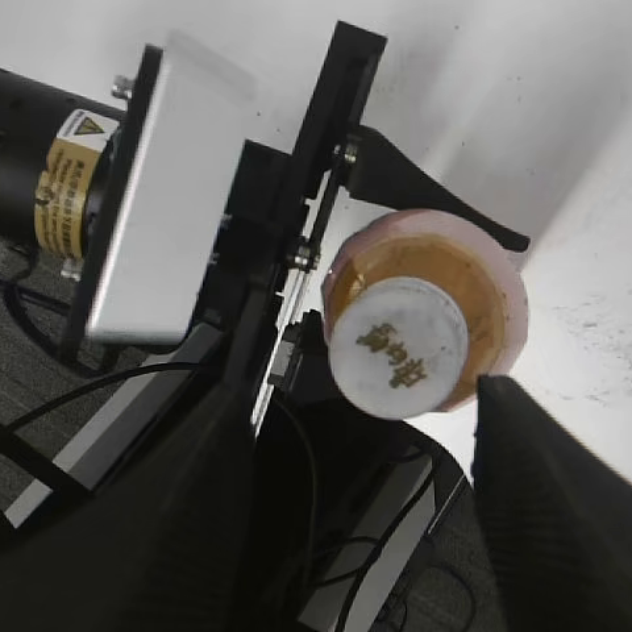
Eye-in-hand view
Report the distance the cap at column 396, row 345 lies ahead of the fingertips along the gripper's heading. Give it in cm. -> 2.3
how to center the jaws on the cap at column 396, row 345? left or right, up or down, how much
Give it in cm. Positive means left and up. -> [-0.7, +0.5]
